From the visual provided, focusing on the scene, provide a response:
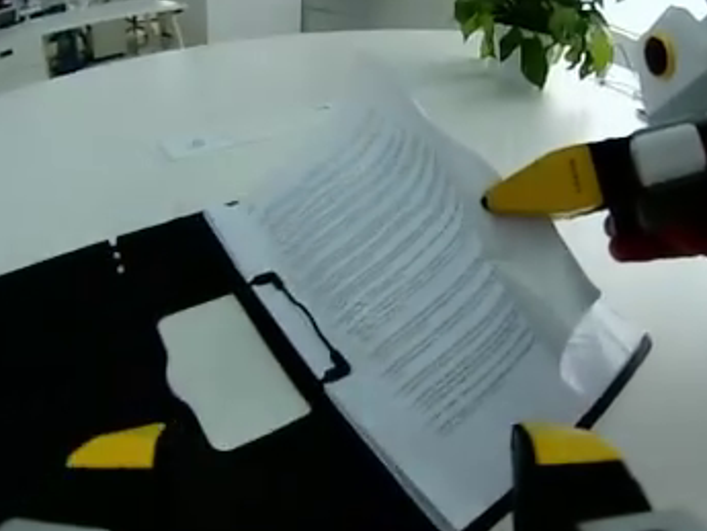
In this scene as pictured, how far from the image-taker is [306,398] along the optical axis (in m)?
0.228

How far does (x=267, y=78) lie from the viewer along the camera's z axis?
693mm

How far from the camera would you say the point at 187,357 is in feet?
0.786

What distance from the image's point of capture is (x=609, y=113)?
771 millimetres

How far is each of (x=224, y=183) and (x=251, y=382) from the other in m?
0.232

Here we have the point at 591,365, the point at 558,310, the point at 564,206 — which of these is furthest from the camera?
the point at 591,365

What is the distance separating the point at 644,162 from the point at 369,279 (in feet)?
0.611

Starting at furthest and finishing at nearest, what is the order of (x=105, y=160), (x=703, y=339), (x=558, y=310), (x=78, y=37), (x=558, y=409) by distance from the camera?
(x=78, y=37), (x=105, y=160), (x=703, y=339), (x=558, y=409), (x=558, y=310)

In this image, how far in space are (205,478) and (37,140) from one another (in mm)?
542

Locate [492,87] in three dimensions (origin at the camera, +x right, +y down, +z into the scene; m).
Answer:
(0.283, -0.354, 0.785)

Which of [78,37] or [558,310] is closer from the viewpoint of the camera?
[558,310]

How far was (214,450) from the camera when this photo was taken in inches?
7.84

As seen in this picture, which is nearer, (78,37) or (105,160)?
(105,160)

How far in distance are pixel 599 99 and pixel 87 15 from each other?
8.549 feet

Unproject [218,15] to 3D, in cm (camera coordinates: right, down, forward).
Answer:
(-86.5, -159.0, 233.5)

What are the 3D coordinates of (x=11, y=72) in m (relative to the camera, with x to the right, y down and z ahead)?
(-1.672, -0.905, 1.454)

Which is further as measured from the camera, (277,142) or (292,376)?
(277,142)

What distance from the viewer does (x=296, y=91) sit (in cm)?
64.4

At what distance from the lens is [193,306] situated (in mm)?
274

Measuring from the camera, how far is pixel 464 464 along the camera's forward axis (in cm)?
19.7

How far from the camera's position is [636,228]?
0.563 feet

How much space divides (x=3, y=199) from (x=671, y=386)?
641mm

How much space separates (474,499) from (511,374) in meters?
0.083
